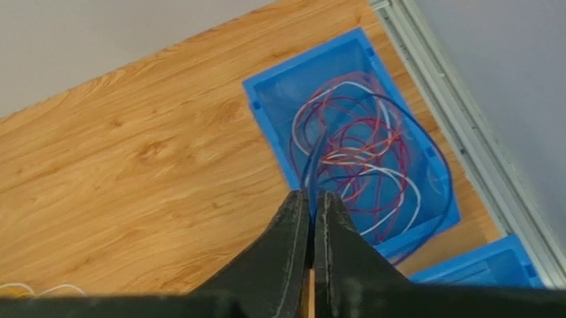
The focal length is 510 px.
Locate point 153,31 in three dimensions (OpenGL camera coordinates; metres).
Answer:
(-0.181, 0.180, -0.721)

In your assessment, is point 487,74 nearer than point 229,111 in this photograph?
Yes

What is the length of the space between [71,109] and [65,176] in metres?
0.102

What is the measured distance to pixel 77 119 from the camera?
2.444 ft

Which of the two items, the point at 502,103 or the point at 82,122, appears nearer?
the point at 502,103

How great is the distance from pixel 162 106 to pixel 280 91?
20.1 cm

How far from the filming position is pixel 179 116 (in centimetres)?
71.5

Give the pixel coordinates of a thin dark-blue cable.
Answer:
[313,187]

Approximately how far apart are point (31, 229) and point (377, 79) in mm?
494

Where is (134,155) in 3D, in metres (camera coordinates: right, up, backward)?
(-0.201, 0.005, -0.707)

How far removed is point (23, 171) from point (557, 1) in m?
0.689

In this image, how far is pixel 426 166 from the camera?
0.552 meters

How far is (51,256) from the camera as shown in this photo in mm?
678

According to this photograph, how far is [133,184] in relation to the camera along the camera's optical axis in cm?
69.3

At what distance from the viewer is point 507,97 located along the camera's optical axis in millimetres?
571

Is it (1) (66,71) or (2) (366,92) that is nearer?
(2) (366,92)

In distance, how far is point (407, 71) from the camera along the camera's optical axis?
709 mm

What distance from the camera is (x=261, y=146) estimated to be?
677 millimetres
